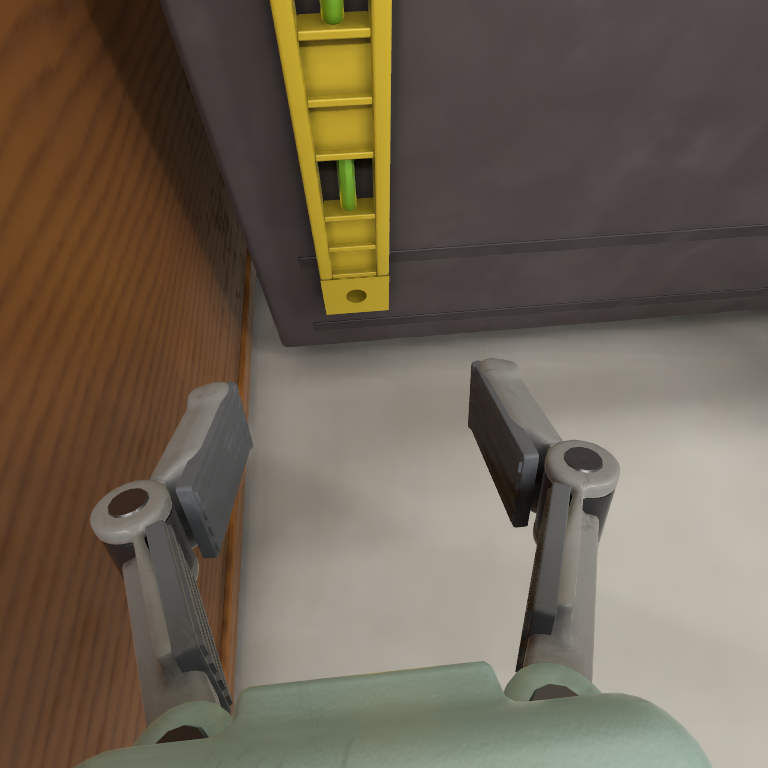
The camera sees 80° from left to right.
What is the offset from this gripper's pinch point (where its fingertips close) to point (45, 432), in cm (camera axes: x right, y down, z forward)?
(-11.4, 0.6, 2.9)

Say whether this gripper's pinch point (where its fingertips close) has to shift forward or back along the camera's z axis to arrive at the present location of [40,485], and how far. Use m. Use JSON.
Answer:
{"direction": "forward", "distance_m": 0.024}

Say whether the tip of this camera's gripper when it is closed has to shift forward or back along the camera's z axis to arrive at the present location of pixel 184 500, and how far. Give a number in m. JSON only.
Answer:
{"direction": "back", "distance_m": 0.035}

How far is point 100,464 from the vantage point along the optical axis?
0.644 ft

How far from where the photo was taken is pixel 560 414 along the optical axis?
1.409ft

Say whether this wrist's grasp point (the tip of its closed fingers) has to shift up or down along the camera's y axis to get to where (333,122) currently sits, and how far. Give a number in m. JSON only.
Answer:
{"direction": "up", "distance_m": 0.146}

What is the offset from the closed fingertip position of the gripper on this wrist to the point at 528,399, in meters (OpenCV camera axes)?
(0.045, -0.007, -0.016)

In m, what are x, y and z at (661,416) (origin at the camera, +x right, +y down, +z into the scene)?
(0.259, 0.030, 0.428)

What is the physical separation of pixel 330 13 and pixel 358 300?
0.188m

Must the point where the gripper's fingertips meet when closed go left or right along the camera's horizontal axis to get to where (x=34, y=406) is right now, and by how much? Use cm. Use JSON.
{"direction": "left", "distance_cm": 11.5}

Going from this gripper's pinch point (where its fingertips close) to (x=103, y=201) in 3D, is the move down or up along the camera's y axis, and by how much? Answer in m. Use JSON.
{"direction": "up", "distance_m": 0.097}

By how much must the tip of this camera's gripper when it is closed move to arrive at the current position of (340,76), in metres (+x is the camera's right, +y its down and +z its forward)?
(-0.013, -0.157, 0.082)

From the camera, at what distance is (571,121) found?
0.860ft

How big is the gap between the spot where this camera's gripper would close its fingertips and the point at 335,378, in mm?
316

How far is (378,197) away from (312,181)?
4.0 centimetres

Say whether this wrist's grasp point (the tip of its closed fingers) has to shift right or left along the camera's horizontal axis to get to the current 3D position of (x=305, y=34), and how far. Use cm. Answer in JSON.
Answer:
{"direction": "left", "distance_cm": 2.6}

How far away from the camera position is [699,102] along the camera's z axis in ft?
0.851

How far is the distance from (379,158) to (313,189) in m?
0.042

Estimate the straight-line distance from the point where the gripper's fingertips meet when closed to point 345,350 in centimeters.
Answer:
33.3

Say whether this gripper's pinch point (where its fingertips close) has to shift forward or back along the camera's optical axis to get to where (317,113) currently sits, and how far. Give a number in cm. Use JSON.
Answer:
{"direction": "forward", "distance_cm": 9.6}
